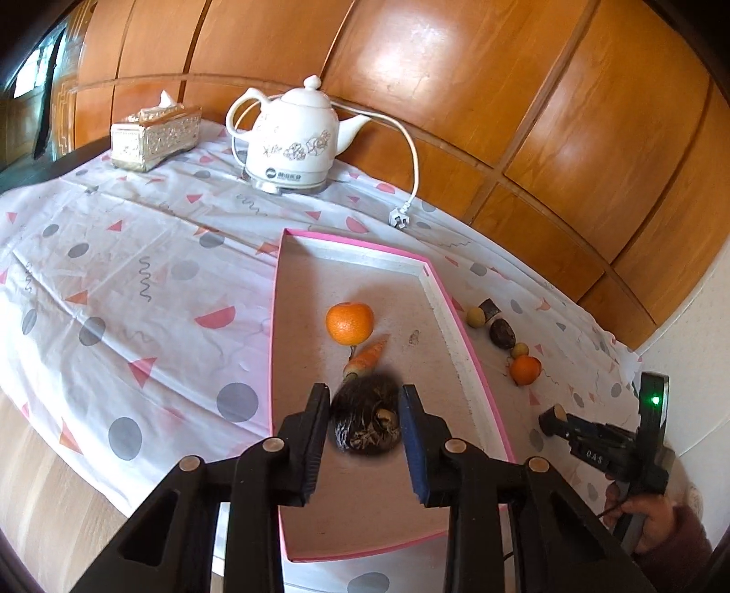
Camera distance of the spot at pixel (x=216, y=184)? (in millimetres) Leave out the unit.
361

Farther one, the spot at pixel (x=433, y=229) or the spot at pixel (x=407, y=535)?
spot at pixel (x=433, y=229)

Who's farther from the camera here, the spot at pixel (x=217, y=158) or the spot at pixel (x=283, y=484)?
spot at pixel (x=217, y=158)

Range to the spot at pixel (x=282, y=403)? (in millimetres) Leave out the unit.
191

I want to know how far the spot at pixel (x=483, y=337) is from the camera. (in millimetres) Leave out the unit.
347

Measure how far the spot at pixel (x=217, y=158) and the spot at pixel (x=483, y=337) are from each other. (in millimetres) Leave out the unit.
546

